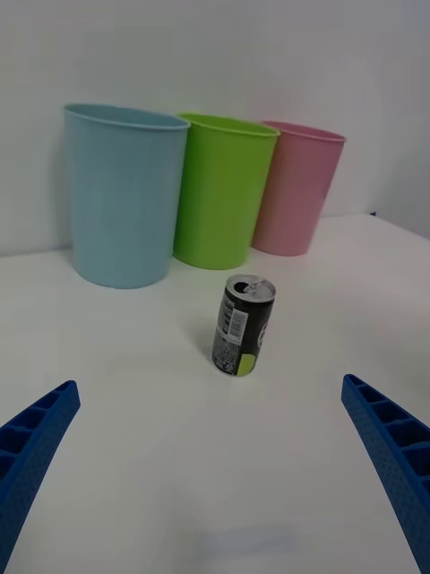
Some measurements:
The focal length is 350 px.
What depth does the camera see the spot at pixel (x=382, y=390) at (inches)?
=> The camera is 15.9 in from the spot at pixel (x=382, y=390).
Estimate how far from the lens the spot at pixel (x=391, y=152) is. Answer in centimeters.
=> It's about 94.5 cm away.
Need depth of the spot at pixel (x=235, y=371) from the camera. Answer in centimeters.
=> Roughly 39.0 cm.
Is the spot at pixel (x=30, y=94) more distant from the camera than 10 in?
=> yep
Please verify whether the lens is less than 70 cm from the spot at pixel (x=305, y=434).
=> yep
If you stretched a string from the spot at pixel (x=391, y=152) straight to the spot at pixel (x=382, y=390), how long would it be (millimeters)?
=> Approximately 784 mm.
